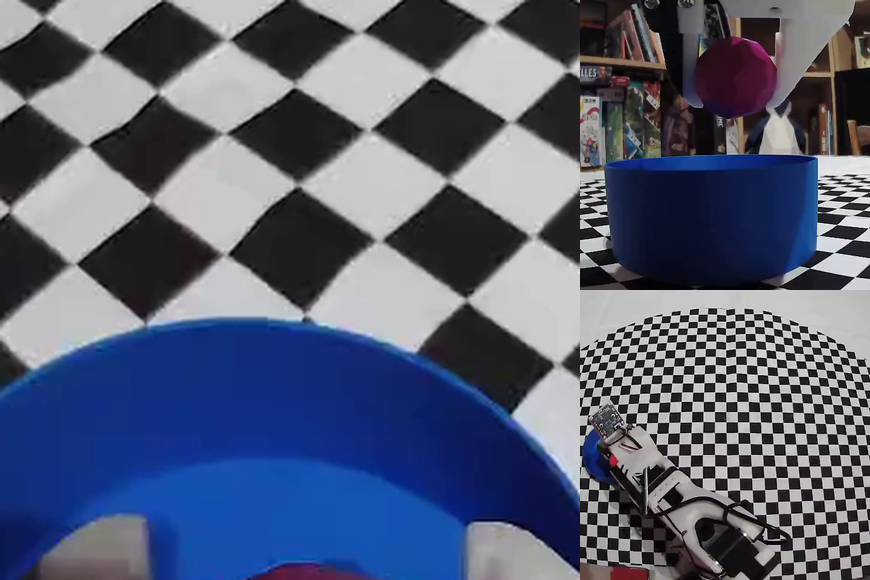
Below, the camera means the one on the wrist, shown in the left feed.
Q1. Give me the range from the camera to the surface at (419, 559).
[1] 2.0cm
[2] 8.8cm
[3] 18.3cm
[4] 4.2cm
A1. [3]

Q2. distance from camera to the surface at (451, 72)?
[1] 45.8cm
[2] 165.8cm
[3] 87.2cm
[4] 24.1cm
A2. [4]

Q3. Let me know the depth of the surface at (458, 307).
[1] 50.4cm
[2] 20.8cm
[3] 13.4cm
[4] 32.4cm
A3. [2]

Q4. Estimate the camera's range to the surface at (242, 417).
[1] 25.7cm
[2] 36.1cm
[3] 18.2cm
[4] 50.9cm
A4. [3]

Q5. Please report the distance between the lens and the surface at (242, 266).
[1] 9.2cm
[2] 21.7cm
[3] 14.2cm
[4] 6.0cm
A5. [2]

